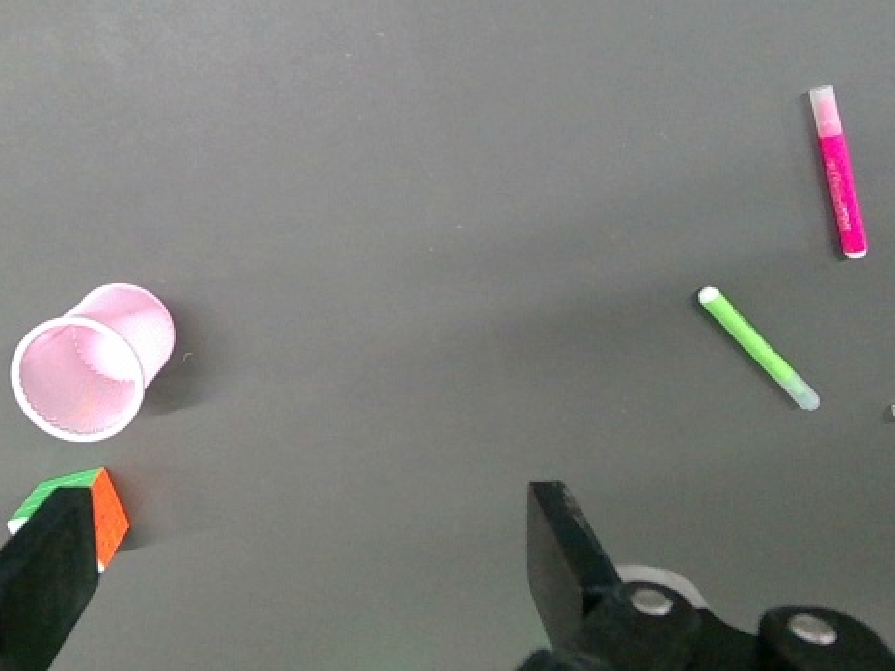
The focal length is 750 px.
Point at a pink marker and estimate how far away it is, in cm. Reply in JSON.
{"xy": [841, 184], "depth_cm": 54.2}
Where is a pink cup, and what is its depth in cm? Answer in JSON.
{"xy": [87, 363], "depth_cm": 57.5}
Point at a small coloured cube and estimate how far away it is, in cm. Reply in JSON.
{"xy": [108, 511], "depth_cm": 61.2}
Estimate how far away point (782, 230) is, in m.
0.559
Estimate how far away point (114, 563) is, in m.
0.648
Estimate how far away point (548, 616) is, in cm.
13.3
